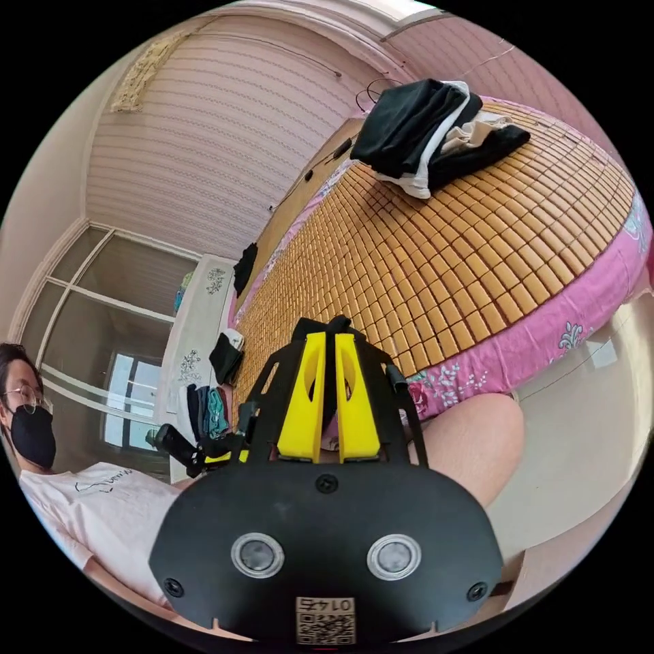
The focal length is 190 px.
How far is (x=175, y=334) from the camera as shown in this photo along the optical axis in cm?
154.7

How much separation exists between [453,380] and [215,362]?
4.528 feet

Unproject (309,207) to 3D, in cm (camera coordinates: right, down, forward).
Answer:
(-11.0, -72.7, 94.9)

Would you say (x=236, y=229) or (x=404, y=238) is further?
(x=236, y=229)

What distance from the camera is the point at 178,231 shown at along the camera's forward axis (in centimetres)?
177.6

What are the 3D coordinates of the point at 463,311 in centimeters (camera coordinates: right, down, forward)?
(20.9, -3.7, 25.4)

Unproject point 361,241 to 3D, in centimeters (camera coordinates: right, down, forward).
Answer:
(9.1, -26.5, 50.0)

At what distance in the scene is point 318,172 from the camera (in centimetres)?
106.1

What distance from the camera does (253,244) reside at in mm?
1964

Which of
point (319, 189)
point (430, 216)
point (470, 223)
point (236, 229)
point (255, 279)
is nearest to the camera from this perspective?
point (470, 223)

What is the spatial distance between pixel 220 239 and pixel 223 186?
0.716 m

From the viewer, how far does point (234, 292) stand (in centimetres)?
209.1

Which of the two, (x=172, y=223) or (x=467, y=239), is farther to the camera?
(x=172, y=223)

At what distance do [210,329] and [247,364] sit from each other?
1064mm

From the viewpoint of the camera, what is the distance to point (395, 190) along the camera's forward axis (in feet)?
1.420

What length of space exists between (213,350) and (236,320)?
478 millimetres

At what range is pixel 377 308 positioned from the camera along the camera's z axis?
400 millimetres

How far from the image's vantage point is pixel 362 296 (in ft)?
1.457

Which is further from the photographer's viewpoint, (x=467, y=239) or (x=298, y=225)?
(x=298, y=225)

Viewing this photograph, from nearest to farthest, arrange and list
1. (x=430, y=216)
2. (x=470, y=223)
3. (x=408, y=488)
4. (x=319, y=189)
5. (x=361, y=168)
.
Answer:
(x=408, y=488) → (x=470, y=223) → (x=430, y=216) → (x=361, y=168) → (x=319, y=189)

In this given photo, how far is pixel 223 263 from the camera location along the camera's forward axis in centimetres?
222.5

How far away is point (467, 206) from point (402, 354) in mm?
320

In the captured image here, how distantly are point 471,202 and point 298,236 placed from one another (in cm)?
86.3
